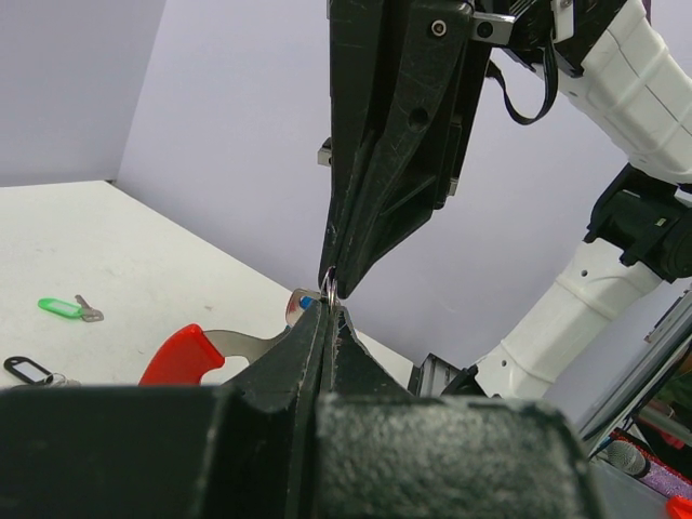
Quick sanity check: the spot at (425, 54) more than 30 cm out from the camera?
no
